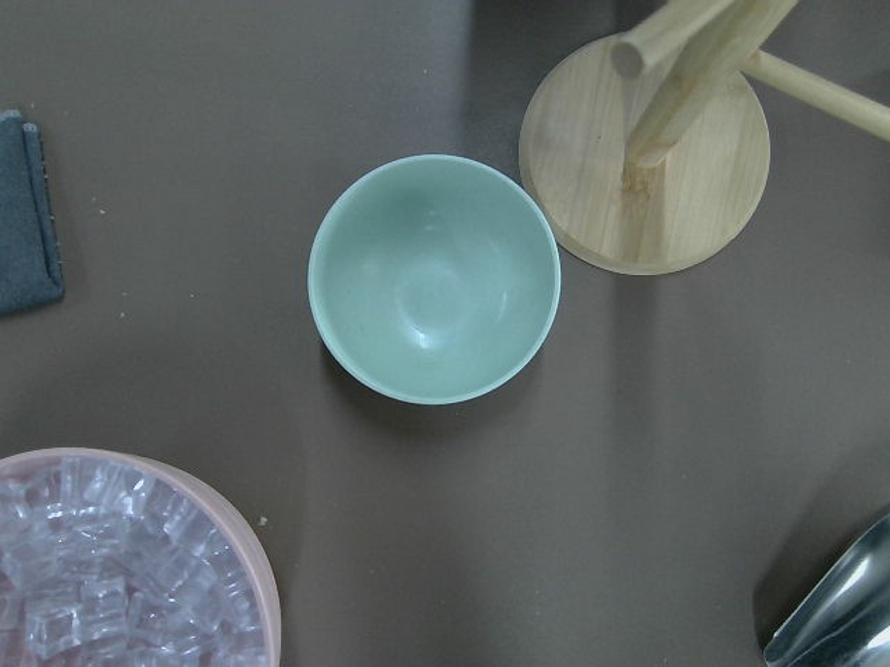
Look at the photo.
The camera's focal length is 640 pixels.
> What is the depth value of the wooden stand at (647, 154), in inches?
It's roughly 14.5 inches from the lens.
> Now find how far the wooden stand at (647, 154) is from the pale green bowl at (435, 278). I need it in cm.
Approximately 14.1 centimeters.
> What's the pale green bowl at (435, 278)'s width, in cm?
I'd estimate 13.5 centimeters.
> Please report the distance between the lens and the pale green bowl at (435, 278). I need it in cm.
It's about 39.1 centimeters away.
